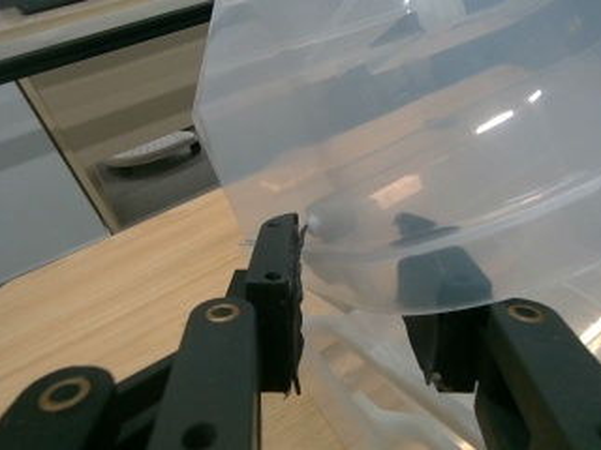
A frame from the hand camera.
Need depth of the spot at (198, 182) from the camera.
=> The camera is separated from the spot at (198, 182) by 174.0 cm.
Tell me how far into the scene the spot at (421, 302) sits, measured from the camera.
=> The z-distance from the camera to the spot at (421, 302) is 8.1 cm.
how far away is the spot at (168, 224) from the camera in this shot
=> The spot at (168, 224) appears at a camera distance of 45.9 cm.
How far off is the spot at (181, 173) from whoever took this picture?
=> The distance between the lens and the spot at (181, 173) is 183.2 cm.
Say how far the spot at (198, 182) is from the spot at (421, 302).
=> From the spot at (198, 182) to the spot at (421, 302) it is 173.2 cm.
In this picture, how far from the camera is the spot at (153, 297)?
=> The distance between the camera and the spot at (153, 297) comes out to 37.1 cm.
